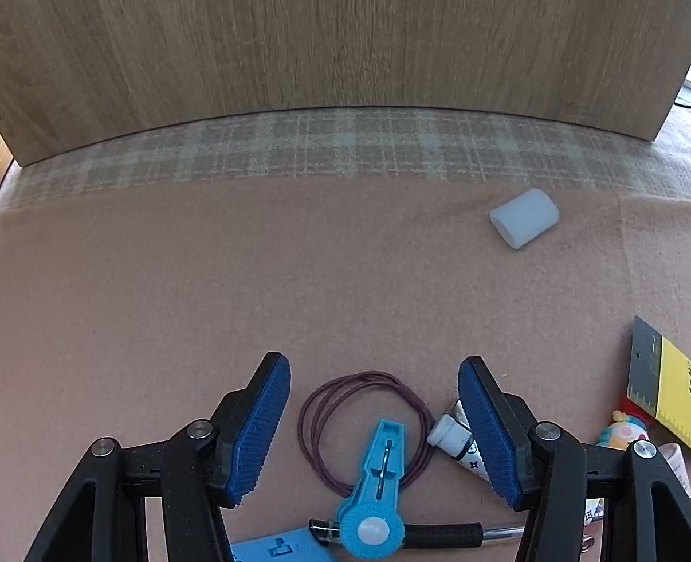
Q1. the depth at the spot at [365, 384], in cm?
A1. About 13.9cm from the camera.

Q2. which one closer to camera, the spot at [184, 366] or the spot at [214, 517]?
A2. It's the spot at [214, 517].

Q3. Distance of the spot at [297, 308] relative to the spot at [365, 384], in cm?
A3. 4.4cm or so.

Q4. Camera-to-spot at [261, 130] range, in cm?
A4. It's roughly 19.7cm from the lens.

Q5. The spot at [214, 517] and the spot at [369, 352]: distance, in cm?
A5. Roughly 9.9cm in a straight line.

